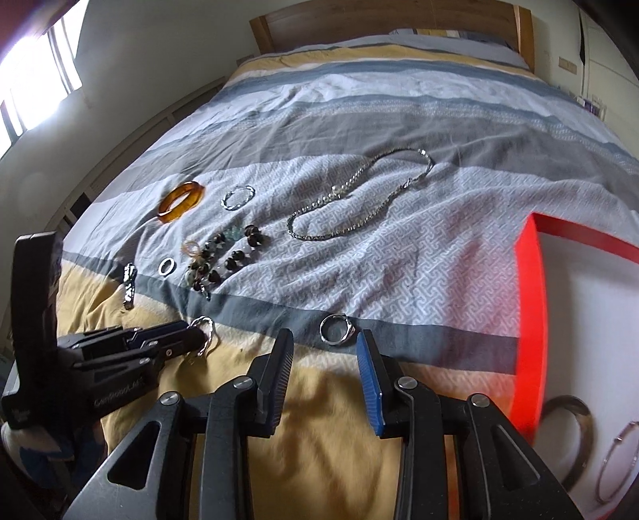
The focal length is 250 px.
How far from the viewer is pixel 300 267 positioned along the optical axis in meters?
0.175

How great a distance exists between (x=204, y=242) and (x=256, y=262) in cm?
7.3

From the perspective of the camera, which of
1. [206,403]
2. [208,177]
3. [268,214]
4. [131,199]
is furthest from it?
[131,199]

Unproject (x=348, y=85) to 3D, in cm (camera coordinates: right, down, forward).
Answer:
(5.5, -45.6, 47.0)

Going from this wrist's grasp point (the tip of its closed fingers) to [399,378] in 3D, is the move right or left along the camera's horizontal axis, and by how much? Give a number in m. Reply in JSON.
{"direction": "right", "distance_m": 0.026}

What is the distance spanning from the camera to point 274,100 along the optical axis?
0.519 m

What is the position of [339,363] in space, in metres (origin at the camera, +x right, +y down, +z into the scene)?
(0.008, 0.051, 0.132)

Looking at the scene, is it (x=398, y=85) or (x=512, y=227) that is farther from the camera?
(x=398, y=85)

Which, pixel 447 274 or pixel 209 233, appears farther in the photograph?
pixel 209 233

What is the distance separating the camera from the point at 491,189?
178 mm

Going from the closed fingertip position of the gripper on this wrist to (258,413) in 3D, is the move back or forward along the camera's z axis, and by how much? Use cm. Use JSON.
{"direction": "back", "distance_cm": 6.0}

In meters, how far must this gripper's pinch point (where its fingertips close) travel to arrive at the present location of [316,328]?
0.018

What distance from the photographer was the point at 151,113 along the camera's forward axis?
1030 mm

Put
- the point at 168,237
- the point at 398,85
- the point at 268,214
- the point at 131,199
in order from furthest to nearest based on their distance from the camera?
1. the point at 398,85
2. the point at 131,199
3. the point at 168,237
4. the point at 268,214

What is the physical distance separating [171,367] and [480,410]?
18.9 centimetres

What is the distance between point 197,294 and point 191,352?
50 mm

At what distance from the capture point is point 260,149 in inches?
12.23

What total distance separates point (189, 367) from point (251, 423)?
0.111m

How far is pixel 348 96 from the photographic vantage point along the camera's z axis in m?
0.405

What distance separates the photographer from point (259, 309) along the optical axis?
161mm

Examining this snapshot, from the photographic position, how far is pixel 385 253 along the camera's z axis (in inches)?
6.57

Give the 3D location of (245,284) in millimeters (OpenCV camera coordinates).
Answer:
(-59, 8, 176)

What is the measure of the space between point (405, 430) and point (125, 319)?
0.264 metres

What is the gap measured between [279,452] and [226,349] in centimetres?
7.6

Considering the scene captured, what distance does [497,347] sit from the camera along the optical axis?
0.113m

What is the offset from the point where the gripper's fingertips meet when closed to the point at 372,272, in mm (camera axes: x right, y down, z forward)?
(30, -37, 32)

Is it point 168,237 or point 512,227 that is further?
point 168,237
